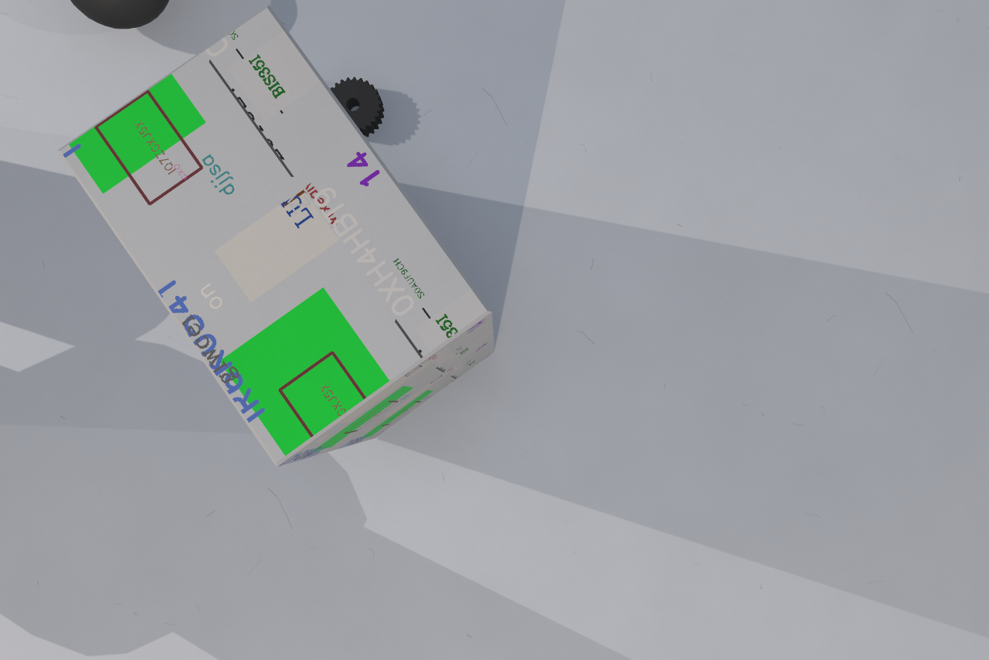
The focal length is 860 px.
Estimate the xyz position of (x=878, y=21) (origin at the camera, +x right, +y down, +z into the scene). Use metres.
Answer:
(0.164, -0.132, 0.369)

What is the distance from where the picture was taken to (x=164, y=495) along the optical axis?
0.353 m

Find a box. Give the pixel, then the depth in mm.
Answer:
(282, 244), 201 mm

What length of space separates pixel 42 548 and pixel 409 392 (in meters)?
0.197

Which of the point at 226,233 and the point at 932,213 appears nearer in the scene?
the point at 226,233

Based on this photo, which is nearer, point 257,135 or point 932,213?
point 257,135

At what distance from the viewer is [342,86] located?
35.7 centimetres

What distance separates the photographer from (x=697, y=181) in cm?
36.3

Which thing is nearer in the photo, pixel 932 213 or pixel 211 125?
pixel 211 125

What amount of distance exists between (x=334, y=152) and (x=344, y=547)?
0.653 ft

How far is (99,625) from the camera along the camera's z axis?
1.145ft

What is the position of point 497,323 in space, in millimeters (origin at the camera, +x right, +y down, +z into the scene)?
(1, -3, 359)

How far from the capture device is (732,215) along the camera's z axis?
36.2cm

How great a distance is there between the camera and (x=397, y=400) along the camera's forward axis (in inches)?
10.02

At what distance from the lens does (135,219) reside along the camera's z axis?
0.201m

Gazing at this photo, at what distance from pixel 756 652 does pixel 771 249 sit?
0.164 metres

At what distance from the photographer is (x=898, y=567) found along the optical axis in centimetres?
35.0

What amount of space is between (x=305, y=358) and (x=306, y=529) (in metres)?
0.174
